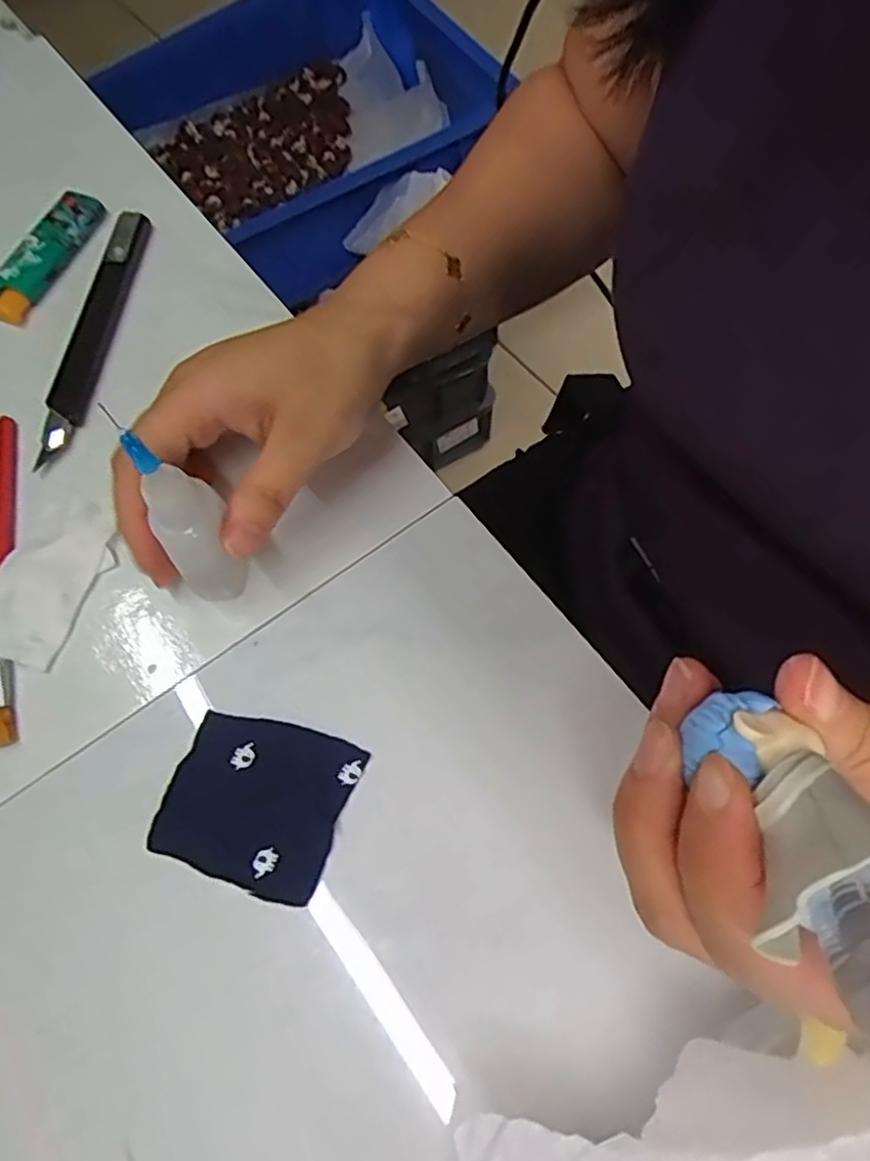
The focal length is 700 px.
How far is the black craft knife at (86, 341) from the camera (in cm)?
32.2
